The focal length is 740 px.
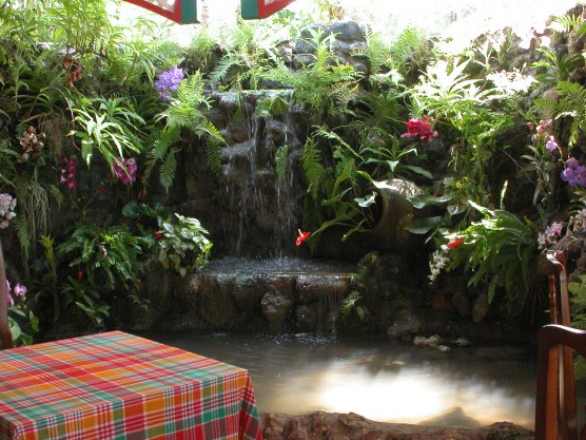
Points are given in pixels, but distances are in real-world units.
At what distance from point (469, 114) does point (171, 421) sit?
465 centimetres

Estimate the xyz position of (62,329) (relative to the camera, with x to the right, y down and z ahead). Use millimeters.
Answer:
(-1841, 876, 5829)

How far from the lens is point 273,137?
7028mm

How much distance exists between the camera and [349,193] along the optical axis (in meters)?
6.67

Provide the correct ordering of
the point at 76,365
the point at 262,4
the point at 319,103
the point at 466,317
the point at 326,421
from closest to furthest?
the point at 76,365 < the point at 326,421 < the point at 262,4 < the point at 466,317 < the point at 319,103

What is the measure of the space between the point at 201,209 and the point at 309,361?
2412 mm

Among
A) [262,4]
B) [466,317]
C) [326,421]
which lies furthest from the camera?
[466,317]

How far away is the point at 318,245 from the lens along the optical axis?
6766mm

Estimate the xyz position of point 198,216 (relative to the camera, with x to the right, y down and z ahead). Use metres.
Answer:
(-0.89, -0.03, 6.93)

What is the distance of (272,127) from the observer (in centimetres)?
705

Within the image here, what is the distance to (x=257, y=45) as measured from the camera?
757 centimetres

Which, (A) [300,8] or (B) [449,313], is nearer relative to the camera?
(B) [449,313]

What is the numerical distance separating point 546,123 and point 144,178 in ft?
11.0

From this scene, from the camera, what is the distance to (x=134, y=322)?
6.02 m

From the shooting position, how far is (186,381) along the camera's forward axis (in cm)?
232

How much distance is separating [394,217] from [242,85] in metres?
2.49

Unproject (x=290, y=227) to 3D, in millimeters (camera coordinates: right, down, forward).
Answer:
(-25, 69, 6880)

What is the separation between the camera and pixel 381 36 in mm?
7320

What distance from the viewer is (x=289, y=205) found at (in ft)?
22.6

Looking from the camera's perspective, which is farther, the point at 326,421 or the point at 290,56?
the point at 290,56

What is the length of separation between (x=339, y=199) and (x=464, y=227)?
3.77 ft

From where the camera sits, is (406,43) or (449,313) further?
(406,43)

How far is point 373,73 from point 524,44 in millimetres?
1532
